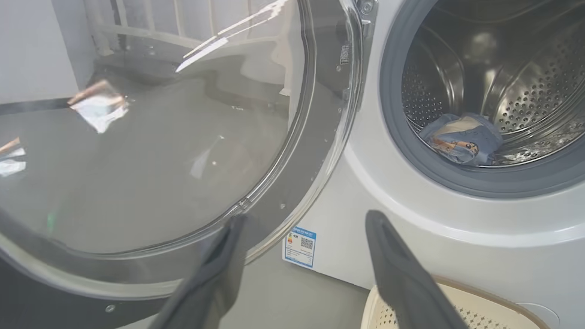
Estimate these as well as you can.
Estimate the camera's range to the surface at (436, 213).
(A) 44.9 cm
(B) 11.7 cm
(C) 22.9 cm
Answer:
(A)
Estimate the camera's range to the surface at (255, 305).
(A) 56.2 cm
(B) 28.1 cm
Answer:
(A)
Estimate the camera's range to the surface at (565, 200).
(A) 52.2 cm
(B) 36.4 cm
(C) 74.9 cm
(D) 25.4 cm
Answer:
(B)
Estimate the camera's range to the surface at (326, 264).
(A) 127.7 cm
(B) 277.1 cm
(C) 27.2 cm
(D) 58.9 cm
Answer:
(D)
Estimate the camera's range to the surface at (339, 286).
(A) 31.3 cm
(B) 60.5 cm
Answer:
(B)
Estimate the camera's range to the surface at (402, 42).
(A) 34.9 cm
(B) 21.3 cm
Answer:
(A)
